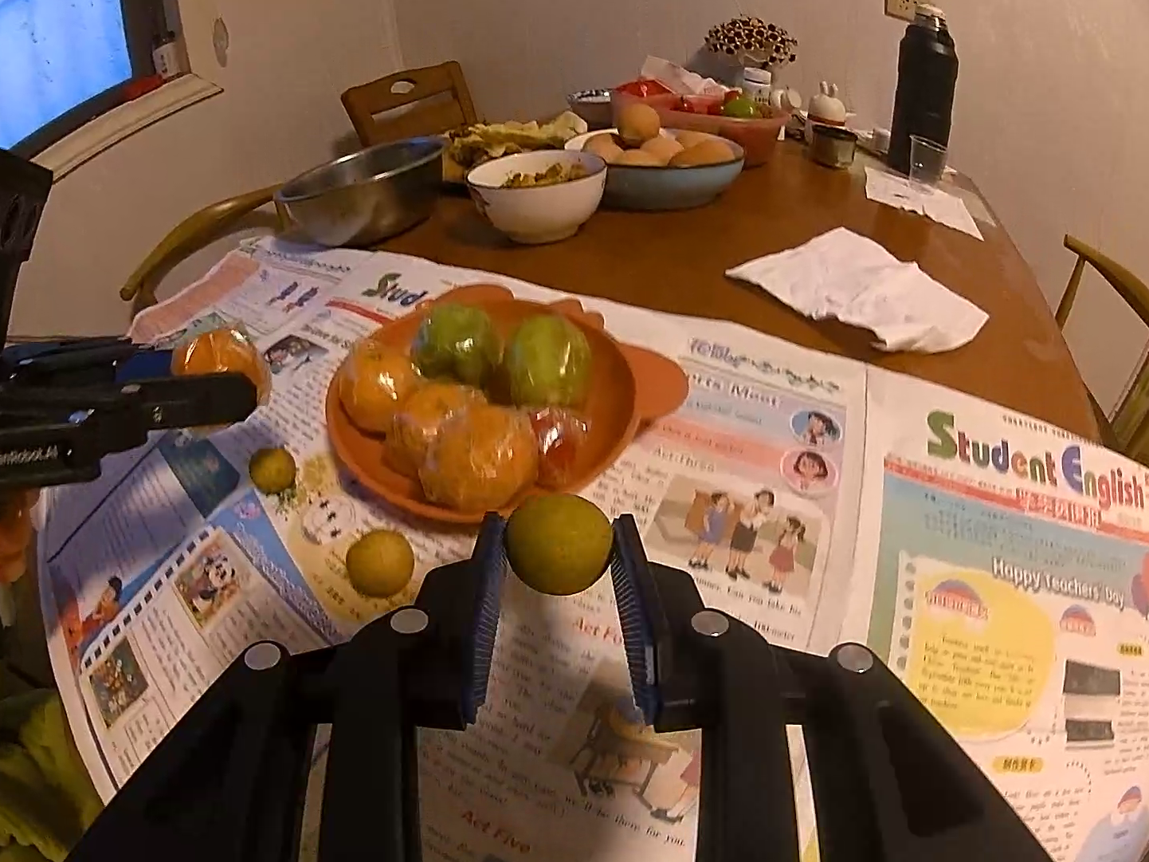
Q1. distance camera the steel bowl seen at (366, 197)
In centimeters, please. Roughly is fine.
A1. approx. 37 cm

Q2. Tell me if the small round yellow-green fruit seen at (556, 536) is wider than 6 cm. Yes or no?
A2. no

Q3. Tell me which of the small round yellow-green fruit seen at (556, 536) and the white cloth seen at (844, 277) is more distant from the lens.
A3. the white cloth

